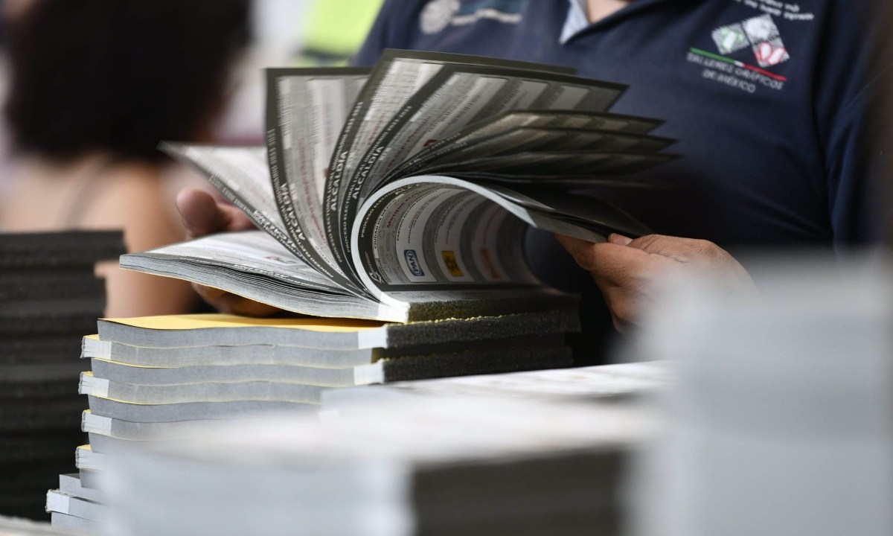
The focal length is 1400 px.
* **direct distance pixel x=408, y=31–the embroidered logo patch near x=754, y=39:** 13 inches
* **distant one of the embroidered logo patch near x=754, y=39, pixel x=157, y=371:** the embroidered logo patch near x=754, y=39
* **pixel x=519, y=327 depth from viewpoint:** 30 inches
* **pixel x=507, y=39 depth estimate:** 45 inches
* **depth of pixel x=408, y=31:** 48 inches
